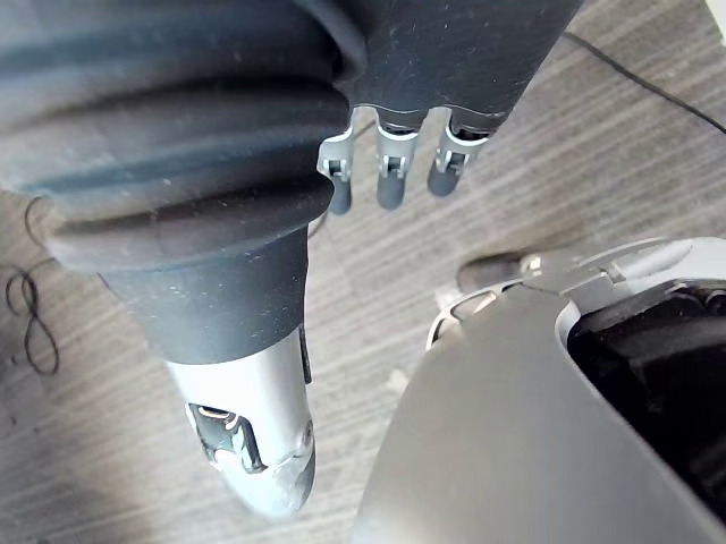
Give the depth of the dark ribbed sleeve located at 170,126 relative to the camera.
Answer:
Approx. 40 mm.
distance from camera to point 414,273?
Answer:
Approx. 660 mm.
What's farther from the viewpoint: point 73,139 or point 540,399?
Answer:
Point 540,399.
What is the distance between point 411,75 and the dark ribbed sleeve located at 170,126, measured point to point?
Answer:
Approx. 69 mm.
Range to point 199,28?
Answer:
Approx. 38 mm.
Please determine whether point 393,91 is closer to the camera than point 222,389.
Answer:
No.
